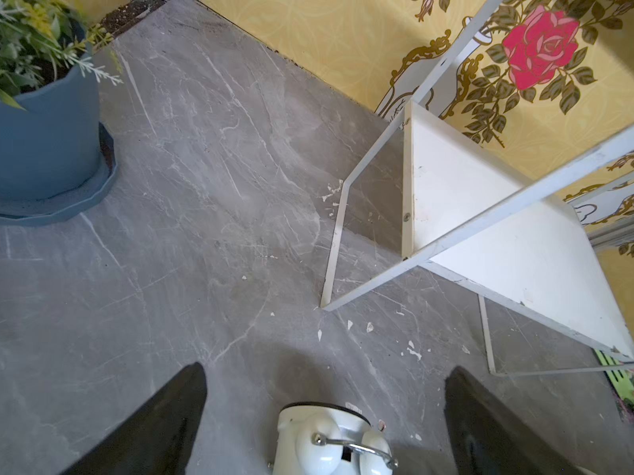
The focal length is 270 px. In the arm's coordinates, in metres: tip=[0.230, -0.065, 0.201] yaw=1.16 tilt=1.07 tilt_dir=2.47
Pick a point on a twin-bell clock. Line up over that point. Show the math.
Twin-bell clock: at (332, 439)
Where the gripper would land: (228, 393)
Error right in the image ≈ 0.056 m
Error up in the image ≈ -0.027 m
Image right, in the arm's axes = (cos(yaw), sin(yaw)) = (cos(1.16), sin(1.16)) = (0.399, 0.917)
Image up, in the arm's axes = (-sin(yaw), cos(yaw)) = (-0.917, 0.399)
Move = error right · image right + error up · image up = 0.056 · (0.399, 0.917) + (-0.027) · (-0.917, 0.399) = (0.047, 0.041) m
New position = tip + move = (0.230, -0.065) + (0.047, 0.041) = (0.277, -0.024) m
Length of the move = √(0.047² + 0.041²) = 0.062 m
Lined up before the move (within 0.02 m)? 0.062 ≥ 0.02, so no
